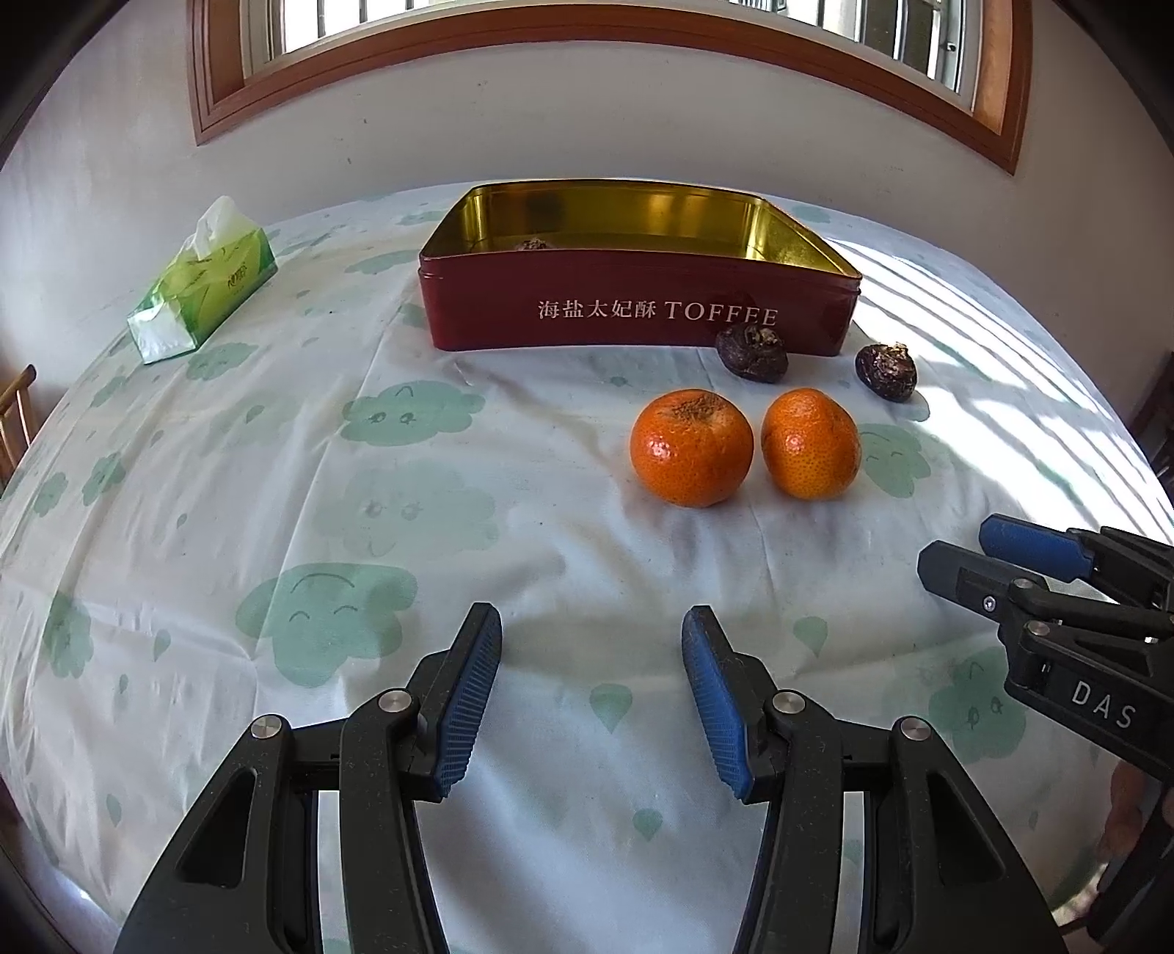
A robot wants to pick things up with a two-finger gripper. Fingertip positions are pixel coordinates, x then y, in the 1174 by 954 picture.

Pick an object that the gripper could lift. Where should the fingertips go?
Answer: [[746, 399], [861, 548]]

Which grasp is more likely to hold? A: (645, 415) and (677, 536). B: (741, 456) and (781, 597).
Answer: A

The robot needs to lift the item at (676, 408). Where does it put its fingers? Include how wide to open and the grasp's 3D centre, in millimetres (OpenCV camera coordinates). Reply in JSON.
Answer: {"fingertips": [[655, 396], [714, 566]], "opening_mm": 80, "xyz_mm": [32, -10, 155]}

